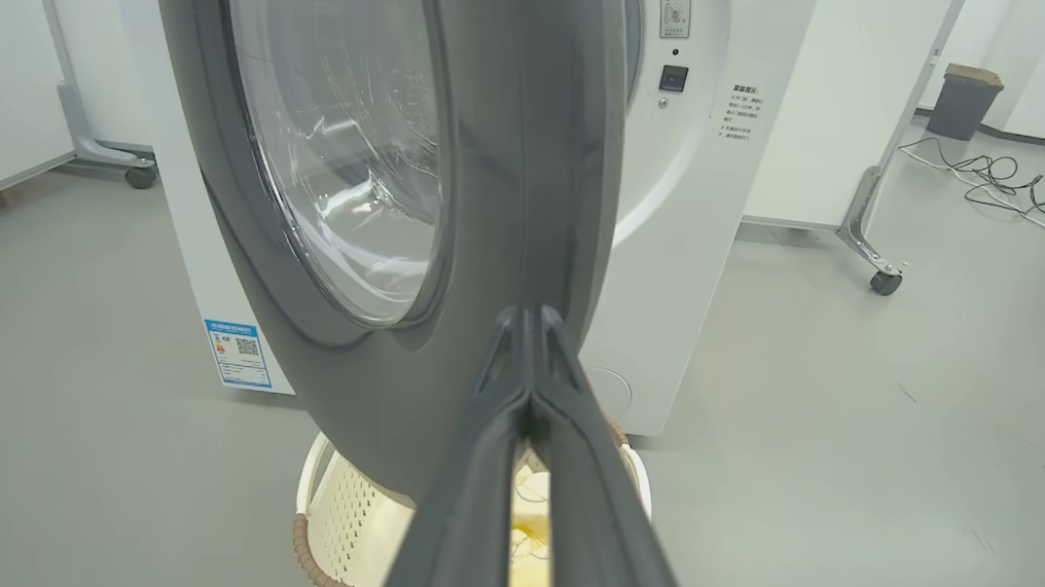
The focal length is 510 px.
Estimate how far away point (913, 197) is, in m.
1.657
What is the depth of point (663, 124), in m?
0.458
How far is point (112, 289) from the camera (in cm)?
83.5
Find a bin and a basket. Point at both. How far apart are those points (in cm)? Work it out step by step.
Bin: pixel (972, 84), depth: about 247.7 cm
Basket: pixel (350, 523), depth: about 49.2 cm
Offset in the image plane: about 267.9 cm
Depth offset = 247.7 - 49.2 = 198.5 cm
Distance = sqrt(offset in the image plane^2 + depth offset^2) = sqrt(267.9^2 + 198.5^2) = 333.4 cm
